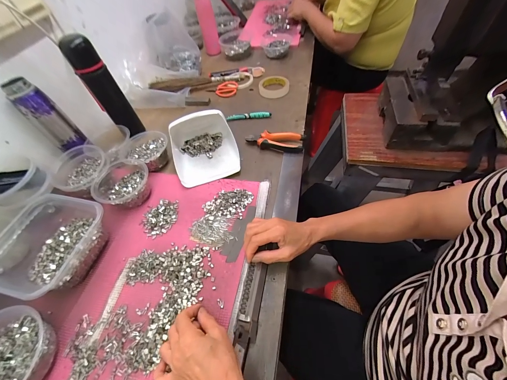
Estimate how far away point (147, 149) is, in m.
0.548
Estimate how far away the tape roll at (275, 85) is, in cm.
72.8
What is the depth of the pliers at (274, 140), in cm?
56.6
